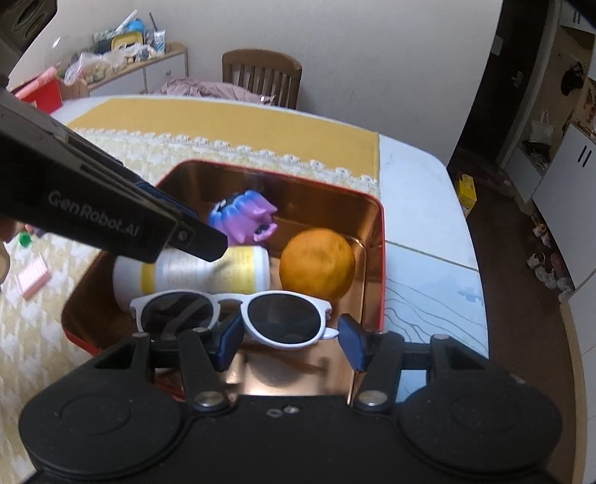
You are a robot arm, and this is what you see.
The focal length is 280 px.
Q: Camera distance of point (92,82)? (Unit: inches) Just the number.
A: 23.5
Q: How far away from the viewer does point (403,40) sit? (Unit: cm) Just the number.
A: 75.9
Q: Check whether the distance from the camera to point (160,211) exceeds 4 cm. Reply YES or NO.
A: YES
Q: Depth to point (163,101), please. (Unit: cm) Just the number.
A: 48.9
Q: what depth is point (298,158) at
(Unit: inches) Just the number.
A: 14.1
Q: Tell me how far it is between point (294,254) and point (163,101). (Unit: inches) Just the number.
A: 20.9
